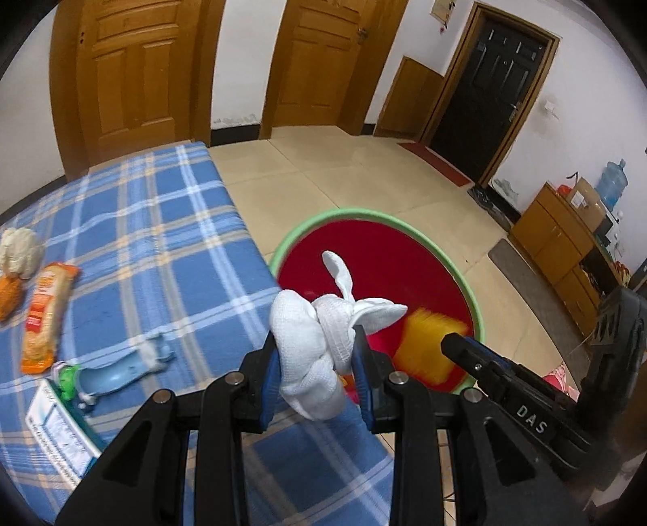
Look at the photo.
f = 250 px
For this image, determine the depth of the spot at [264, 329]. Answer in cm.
16.7 centimeters.
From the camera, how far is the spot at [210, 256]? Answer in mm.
191 millimeters.
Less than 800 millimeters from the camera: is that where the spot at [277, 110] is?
No.
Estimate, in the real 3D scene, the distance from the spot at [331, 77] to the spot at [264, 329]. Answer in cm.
214.0 centimeters.
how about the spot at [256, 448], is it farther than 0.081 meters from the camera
Yes.
